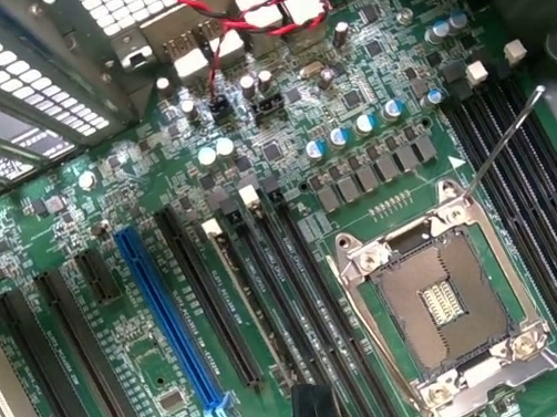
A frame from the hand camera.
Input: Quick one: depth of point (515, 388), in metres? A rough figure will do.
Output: It's about 0.20 m away.
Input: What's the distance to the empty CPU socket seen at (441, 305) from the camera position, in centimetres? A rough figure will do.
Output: About 21 cm from the camera.
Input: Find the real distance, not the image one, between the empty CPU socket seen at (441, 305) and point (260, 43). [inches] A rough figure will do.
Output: roughly 6 in
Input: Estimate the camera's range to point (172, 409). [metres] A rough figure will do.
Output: Estimated at 0.20 m.
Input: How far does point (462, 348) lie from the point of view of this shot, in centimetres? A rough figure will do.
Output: Approximately 20 cm.
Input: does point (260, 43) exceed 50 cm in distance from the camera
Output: nope
